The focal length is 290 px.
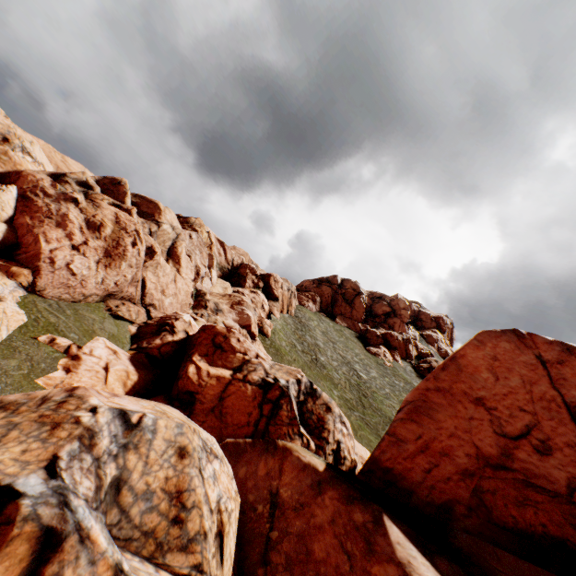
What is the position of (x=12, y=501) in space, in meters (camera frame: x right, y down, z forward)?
(-4.18, 3.25, 4.41)

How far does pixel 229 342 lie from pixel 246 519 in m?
8.52

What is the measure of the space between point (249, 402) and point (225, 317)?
16.3 m

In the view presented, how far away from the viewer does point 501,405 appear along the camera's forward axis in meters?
15.1

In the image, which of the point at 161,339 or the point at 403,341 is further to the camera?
the point at 403,341

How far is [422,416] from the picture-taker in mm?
15481

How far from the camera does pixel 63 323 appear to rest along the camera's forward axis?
13.5 m

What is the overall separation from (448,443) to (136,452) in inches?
561

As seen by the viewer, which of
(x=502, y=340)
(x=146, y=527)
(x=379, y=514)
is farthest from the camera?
(x=502, y=340)

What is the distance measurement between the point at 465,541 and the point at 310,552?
5.80 metres

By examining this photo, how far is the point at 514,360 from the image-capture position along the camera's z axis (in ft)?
53.5

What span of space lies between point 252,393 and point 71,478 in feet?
32.9

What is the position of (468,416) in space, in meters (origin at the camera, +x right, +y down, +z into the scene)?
(9.26, 6.61, 15.16)

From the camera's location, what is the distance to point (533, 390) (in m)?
15.2

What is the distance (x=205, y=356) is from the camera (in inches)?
628

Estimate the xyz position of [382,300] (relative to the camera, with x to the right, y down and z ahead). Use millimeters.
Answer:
(25157, 3579, 78566)

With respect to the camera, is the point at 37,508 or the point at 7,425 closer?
the point at 37,508

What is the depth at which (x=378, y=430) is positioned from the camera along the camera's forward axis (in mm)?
32248

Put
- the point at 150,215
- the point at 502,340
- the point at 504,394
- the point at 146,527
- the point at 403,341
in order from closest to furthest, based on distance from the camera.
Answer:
the point at 146,527
the point at 504,394
the point at 502,340
the point at 150,215
the point at 403,341

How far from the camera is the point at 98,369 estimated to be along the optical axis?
12.6m

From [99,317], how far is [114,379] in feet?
13.3

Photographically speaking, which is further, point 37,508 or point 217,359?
point 217,359

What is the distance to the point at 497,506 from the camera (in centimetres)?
1279
